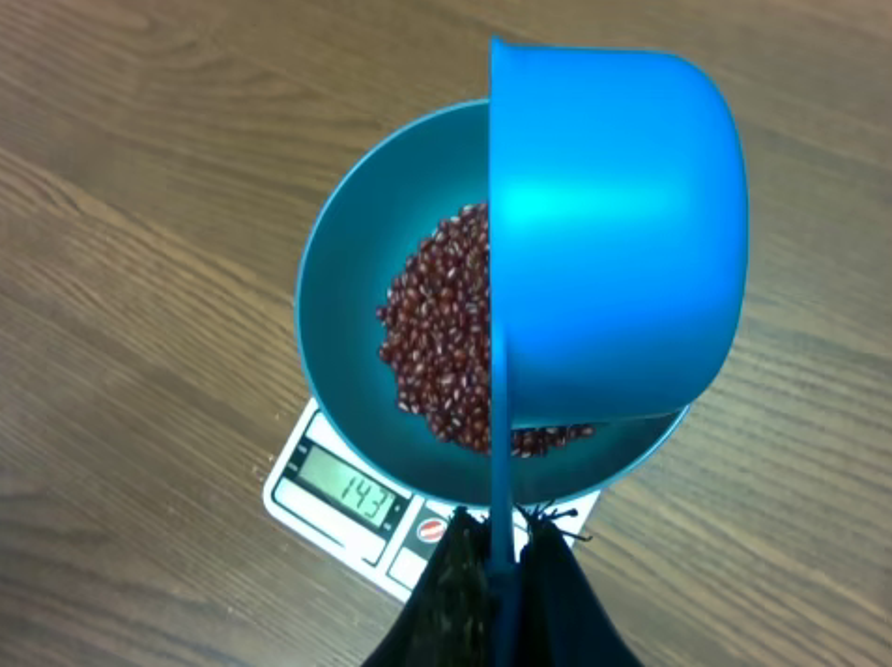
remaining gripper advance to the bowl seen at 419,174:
210 millimeters.
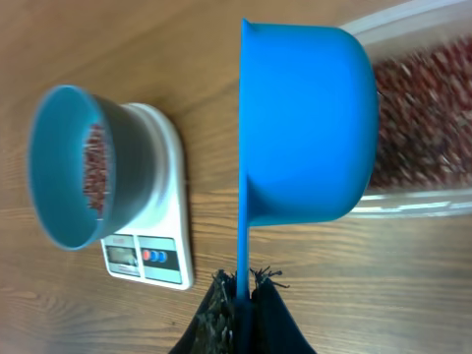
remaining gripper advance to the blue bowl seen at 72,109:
285 millimeters.
